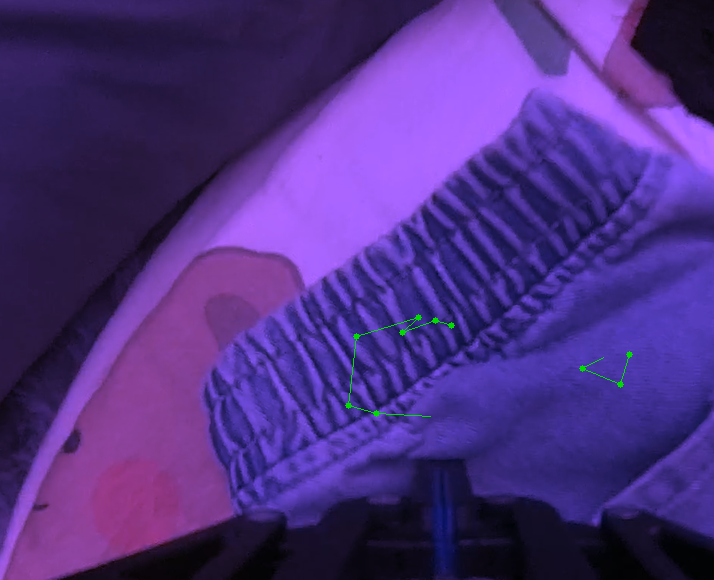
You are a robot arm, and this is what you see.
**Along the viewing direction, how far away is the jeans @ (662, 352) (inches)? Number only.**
5.1

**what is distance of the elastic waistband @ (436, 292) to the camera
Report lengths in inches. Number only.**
5.4

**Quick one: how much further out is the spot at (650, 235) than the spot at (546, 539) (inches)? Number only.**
1.9

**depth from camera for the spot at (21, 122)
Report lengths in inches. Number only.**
5.1

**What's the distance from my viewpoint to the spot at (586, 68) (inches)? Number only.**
8.8

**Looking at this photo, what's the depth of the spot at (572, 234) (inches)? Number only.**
5.1

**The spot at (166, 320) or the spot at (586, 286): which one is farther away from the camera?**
spot at (166, 320)

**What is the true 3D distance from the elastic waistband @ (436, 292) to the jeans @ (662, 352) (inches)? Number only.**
2.4

